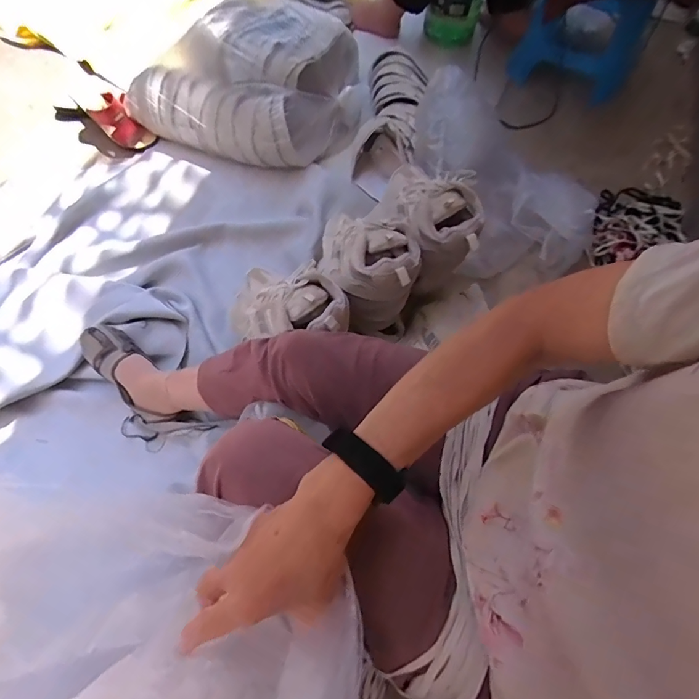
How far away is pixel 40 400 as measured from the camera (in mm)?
838

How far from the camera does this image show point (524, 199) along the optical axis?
3.374 ft

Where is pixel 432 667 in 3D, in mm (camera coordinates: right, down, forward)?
(74, 283, 389)

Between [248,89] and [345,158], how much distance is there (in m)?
0.276

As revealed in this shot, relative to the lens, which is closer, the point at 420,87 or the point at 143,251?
the point at 143,251

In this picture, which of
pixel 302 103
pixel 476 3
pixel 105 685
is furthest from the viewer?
pixel 476 3

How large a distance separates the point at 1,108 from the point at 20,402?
35.86 inches

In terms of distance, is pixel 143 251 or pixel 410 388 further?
pixel 143 251

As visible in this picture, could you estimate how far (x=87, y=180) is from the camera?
1088 mm

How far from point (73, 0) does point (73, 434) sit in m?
1.485

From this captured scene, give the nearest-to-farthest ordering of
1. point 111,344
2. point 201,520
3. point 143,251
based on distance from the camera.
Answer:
point 201,520 → point 111,344 → point 143,251

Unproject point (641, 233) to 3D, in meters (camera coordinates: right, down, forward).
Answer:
(0.738, -0.293, 1.103)

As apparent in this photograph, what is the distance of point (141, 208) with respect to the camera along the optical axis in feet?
3.488

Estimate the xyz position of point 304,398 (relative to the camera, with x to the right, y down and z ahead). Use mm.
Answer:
(-56, 62, 551)

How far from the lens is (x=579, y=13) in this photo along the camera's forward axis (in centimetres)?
122.2

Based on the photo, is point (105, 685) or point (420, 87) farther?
point (420, 87)

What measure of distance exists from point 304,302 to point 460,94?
1.811 feet

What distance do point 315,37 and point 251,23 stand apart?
0.150 meters

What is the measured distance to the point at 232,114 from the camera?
39.93 inches

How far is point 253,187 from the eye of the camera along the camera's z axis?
1.084 metres

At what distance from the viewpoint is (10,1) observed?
4.703ft

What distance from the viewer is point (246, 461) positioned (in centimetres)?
38.8

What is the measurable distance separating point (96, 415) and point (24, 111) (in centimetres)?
92.1
